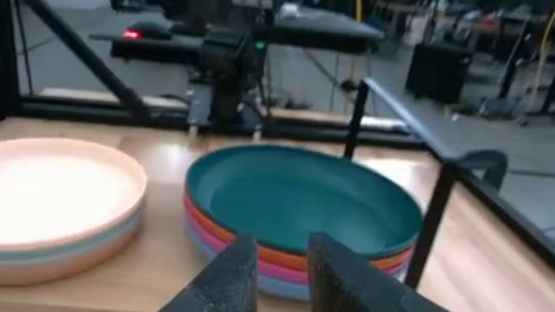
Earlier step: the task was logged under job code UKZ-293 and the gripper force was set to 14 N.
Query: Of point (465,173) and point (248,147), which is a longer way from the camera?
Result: Point (465,173) is further.
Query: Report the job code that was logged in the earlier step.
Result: The job code logged was UKZ-293.
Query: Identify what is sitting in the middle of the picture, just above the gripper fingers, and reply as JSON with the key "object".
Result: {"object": "stack of round plates or shallow bowls"}
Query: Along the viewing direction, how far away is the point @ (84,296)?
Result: It's roughly 29.1 centimeters from the lens.
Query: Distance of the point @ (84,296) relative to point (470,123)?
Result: roughly 411.2 centimeters
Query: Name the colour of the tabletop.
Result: Light wood brown
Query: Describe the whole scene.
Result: Two stacks of colourful round dishes sit on a wooden table, one topped with pale pink and the other with teal. A black frame stands at the right, and dark gripper fingers reach in from the bottom edge. Behind the table is a blurry, cluttered room with dark equipment and cables.
